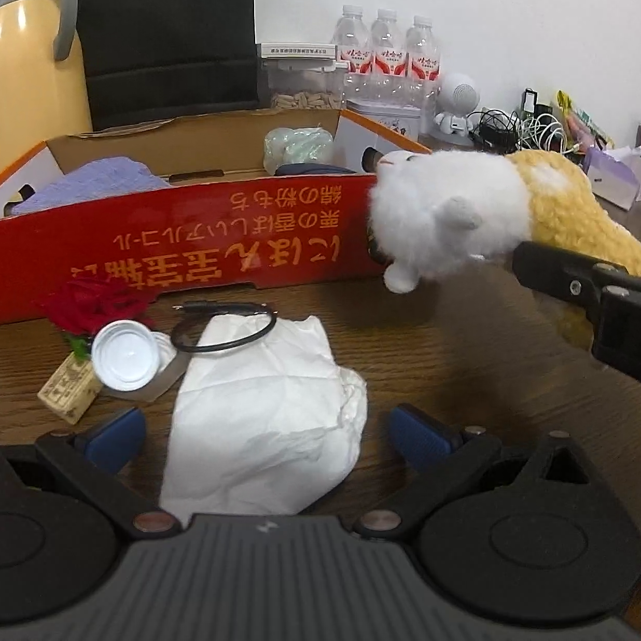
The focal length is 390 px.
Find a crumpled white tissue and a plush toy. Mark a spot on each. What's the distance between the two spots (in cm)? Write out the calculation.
Crumpled white tissue: at (266, 413), depth ≈ 14.0 cm
Plush toy: at (468, 216), depth ≈ 12.0 cm
Offset in the image plane ≈ 10.0 cm
Depth offset = 14.0 − 12.0 = 2.0 cm
Straight-line distance = √(offset in the image plane² + depth offset²) = √(10.0² + 2.0²) = 10.2 cm
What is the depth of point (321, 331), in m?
0.185
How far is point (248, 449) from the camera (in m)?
0.130
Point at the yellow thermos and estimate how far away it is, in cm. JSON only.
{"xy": [32, 81], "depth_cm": 31.0}
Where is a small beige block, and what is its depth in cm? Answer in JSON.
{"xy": [69, 395], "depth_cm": 15.2}
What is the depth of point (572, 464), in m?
0.067
